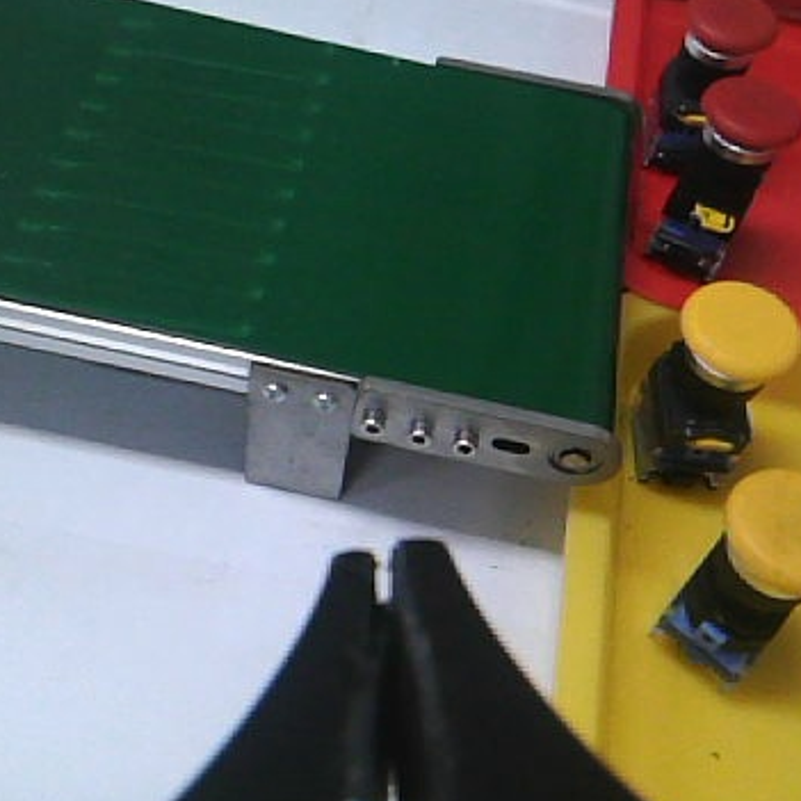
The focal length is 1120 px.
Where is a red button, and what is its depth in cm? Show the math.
Position in the image: (731, 21)
Edges: (688, 21), (777, 21)
Span in pixels = 777 - 688 = 89 px
Actual span ~ 3.5 cm
Depth = focal length * actual span / span in pixels = 1120 * 3.5 / 89 = 44.0 cm
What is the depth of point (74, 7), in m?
0.414
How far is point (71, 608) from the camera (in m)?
0.350
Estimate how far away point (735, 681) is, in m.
0.342
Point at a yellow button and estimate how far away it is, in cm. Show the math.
Position in the image: (795, 546)
Edges: (794, 471), (794, 596)
Span in pixels = 596 - 471 = 125 px
Actual span ~ 3.5 cm
Depth = focal length * actual span / span in pixels = 1120 * 3.5 / 125 = 31.4 cm
